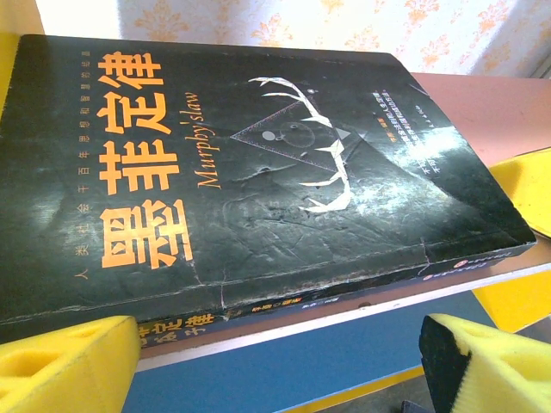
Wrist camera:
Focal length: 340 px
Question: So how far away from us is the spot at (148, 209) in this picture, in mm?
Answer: Approx. 113 millimeters.

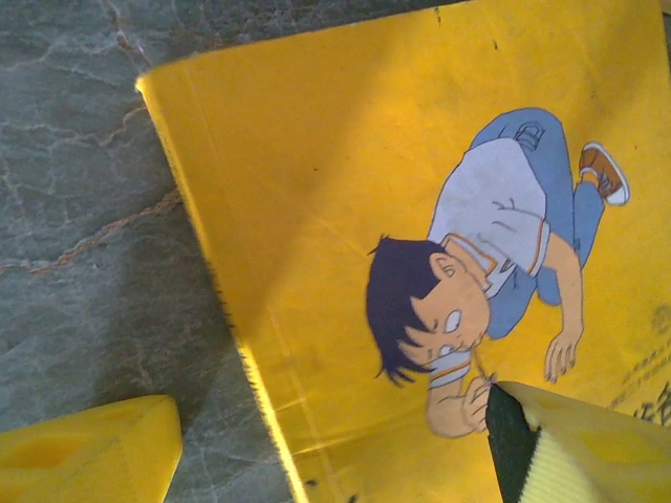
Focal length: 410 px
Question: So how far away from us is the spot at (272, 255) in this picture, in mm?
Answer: Approx. 86 millimeters.

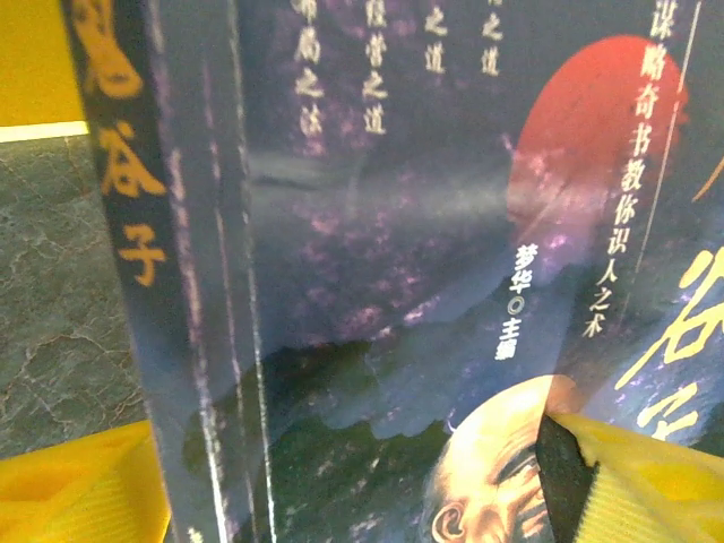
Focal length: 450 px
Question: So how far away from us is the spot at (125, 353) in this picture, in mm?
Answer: Approx. 175 millimeters.

